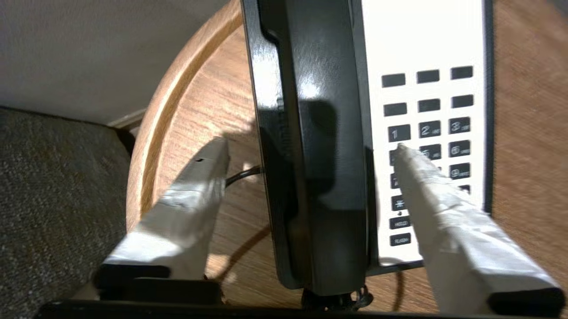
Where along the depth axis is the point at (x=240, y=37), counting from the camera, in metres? 0.218 m.
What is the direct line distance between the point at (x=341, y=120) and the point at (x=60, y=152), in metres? 0.483 m.
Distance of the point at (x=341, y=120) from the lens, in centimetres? 14.3 cm.
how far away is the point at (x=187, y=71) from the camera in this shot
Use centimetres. 21.6 cm.
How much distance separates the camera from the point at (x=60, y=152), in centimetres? 44.5 cm.
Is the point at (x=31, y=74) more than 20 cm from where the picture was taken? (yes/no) Yes.
